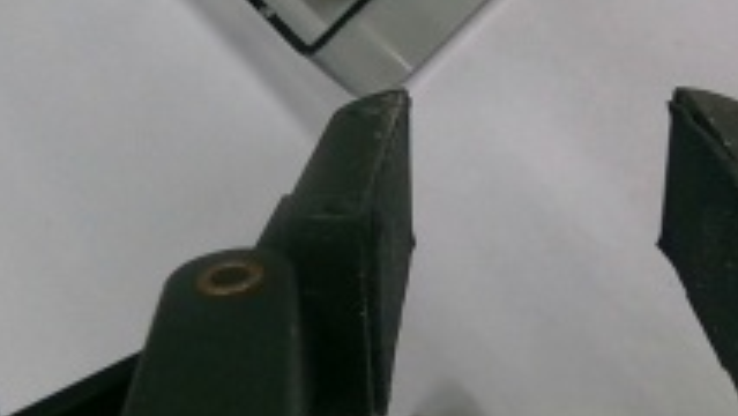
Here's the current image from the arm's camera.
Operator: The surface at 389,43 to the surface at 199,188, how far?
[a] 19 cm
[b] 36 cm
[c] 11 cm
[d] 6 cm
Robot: d
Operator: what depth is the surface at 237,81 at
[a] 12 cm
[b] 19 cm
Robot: b
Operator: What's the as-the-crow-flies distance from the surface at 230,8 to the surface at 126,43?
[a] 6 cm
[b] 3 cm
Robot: b
